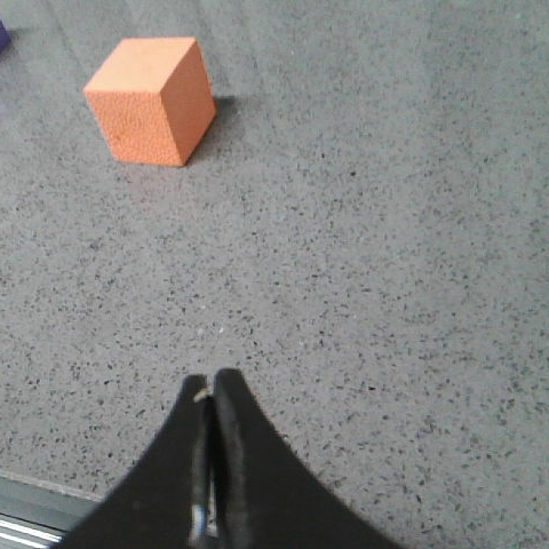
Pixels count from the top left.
| the orange cube located at column 149, row 94 width across (m) | 0.089 |
| the orange cube located at column 149, row 94 depth value (m) | 0.354 |
